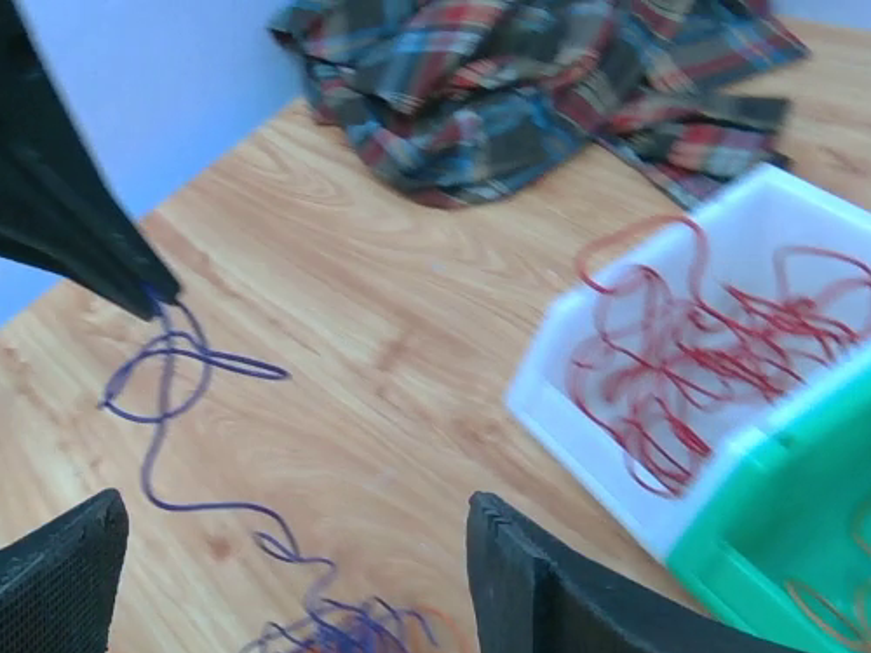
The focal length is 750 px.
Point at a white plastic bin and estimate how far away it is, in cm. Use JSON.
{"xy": [772, 213], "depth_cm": 38.8}
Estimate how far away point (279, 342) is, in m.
0.542
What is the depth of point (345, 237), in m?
0.588
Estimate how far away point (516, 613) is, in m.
0.107
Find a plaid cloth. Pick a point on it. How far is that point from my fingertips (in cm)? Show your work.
Where the fingertips would meet: at (297, 512), depth ≈ 14.9 cm
Plaid cloth: at (471, 87), depth ≈ 59.5 cm
Ahead = object depth - fingertip depth = 59.5 - 14.9 = 44.6 cm
Right of the fingertips ≈ 12.1 cm
Down from the fingertips ≈ -27.9 cm
Total distance = √(ahead² + right² + down²) = √(44.6² + 12.1² + (-27.9)²) = 54.0 cm
